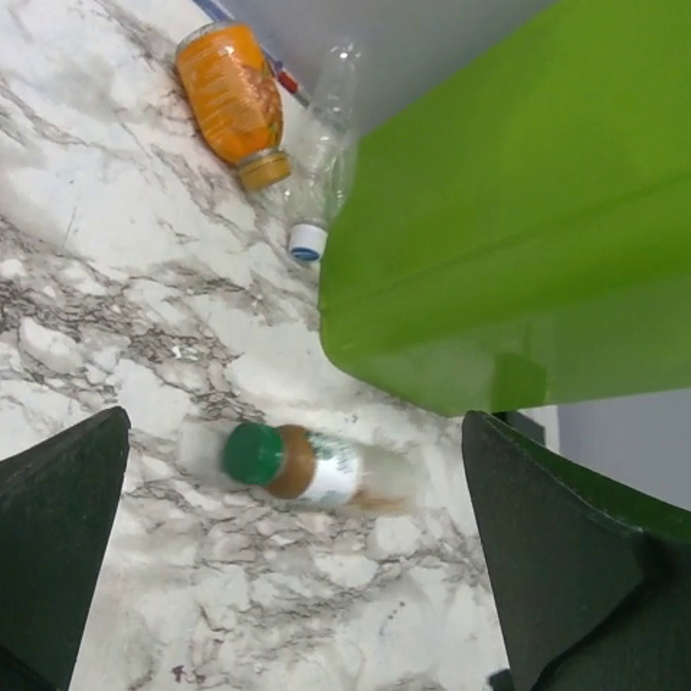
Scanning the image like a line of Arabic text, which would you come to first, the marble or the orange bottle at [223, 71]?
The orange bottle.

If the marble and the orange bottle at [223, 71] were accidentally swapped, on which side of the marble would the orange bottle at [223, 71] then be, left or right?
Left.

